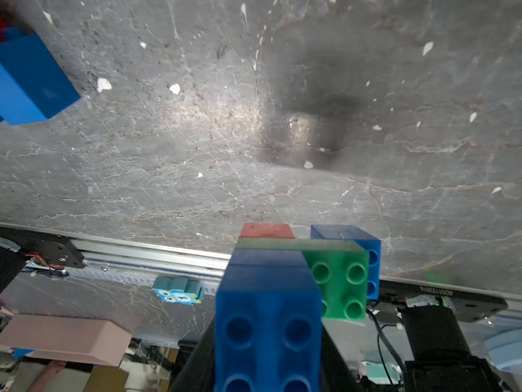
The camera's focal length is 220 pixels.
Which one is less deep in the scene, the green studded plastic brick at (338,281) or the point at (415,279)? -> the green studded plastic brick at (338,281)
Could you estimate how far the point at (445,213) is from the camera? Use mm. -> roughly 200 mm
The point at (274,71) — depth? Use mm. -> roughly 139 mm
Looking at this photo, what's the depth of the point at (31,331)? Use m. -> roughly 0.566 m
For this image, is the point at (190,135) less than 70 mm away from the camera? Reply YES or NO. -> NO
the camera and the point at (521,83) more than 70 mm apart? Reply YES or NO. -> YES
